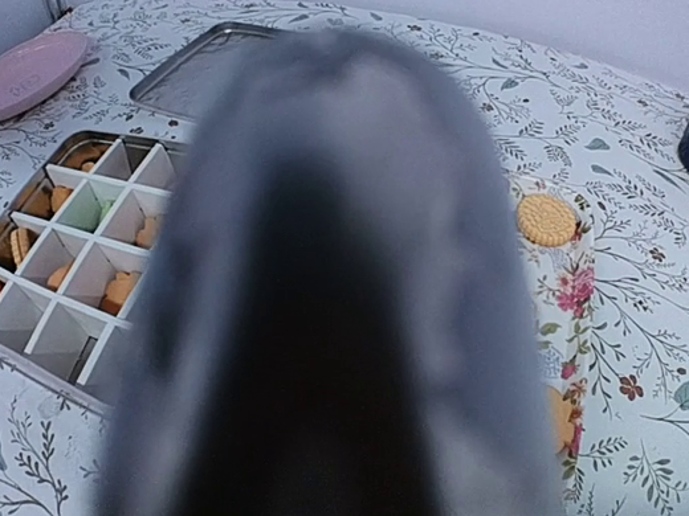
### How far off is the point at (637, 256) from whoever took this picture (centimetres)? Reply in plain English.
30.5 centimetres or so.

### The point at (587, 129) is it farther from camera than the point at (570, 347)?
Yes

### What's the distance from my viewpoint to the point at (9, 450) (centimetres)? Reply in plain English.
The camera is 21.8 centimetres from the point at (9, 450).

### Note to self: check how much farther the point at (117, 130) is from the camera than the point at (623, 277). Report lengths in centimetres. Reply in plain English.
The point at (117, 130) is 10.3 centimetres farther back.

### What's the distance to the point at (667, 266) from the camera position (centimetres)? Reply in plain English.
It's roughly 29.8 centimetres from the lens.

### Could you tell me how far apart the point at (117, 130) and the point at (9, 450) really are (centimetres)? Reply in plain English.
It's about 30.7 centimetres.

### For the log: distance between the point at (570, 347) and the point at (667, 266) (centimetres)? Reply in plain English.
About 13.3 centimetres.

